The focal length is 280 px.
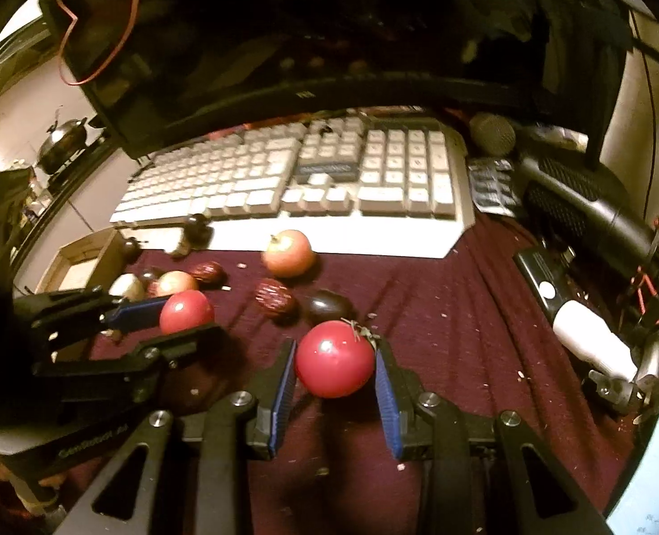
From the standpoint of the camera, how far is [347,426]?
0.127m

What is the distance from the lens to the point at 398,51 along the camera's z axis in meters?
0.198

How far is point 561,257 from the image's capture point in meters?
0.138

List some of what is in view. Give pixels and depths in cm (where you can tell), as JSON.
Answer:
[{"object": "microphone", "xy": [493, 133], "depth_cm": 22.6}, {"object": "white bottle", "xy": [594, 342]}]

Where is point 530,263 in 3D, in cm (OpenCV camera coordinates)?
(13.3, -0.4, 14.8)

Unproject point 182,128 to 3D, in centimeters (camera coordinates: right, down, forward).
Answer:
(-21.0, -20.1, 32.0)

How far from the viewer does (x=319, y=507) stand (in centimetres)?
9.9

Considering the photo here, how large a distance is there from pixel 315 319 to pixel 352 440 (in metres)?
0.070

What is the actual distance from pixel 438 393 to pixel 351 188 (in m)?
0.170

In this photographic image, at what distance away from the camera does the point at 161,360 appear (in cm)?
10.7

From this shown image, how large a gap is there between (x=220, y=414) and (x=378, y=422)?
0.289 feet

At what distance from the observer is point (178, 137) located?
336 millimetres

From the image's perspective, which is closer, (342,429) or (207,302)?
(342,429)

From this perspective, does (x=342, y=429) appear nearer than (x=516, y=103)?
Yes

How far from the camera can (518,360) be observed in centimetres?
12.3

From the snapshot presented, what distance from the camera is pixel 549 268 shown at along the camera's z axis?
14.0 cm

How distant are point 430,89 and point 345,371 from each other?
27.1 centimetres

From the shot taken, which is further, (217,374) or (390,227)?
(390,227)
